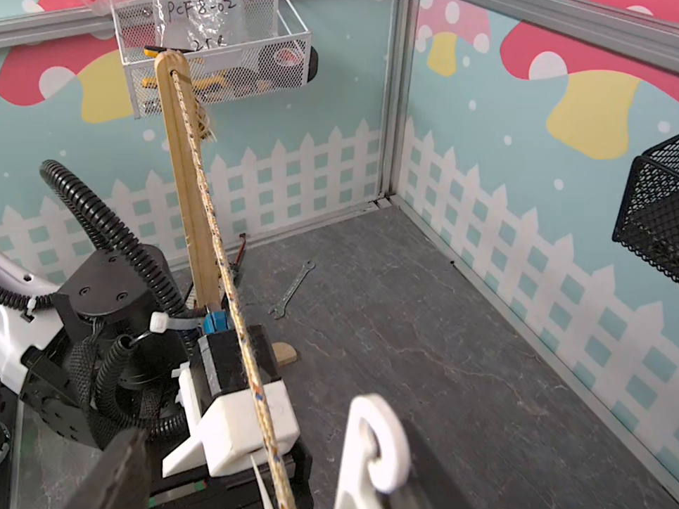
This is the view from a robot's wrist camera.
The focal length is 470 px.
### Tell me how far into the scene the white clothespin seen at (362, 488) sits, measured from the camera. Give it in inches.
3.3 in

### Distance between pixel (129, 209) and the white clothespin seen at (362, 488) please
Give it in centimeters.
81.7 cm

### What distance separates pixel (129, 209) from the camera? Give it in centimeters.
79.8 cm

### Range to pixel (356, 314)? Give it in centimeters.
77.9 cm

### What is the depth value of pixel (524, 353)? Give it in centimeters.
75.1 cm

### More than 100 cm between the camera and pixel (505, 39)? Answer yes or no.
no

